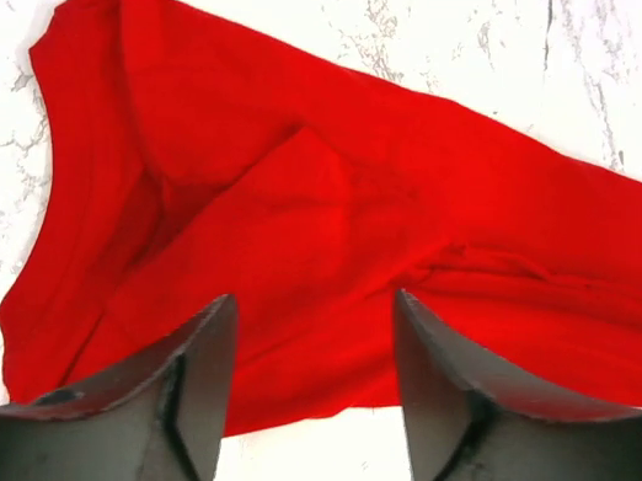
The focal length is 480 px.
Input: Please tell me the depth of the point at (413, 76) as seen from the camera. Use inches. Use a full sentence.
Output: Seen from the camera, the point at (413, 76) lies at a depth of 14.0 inches.
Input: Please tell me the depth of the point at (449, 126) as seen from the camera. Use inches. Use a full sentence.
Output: Seen from the camera, the point at (449, 126) lies at a depth of 14.1 inches.
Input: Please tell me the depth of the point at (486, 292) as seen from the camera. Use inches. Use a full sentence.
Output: Seen from the camera, the point at (486, 292) lies at a depth of 14.1 inches.
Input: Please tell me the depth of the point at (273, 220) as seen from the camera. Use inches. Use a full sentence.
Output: Seen from the camera, the point at (273, 220) lies at a depth of 11.3 inches.
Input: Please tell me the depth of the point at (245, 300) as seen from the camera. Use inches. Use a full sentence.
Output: Seen from the camera, the point at (245, 300) lies at a depth of 10.4 inches.
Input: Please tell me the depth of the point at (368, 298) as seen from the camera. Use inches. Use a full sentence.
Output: Seen from the camera, the point at (368, 298) lies at a depth of 12.1 inches.
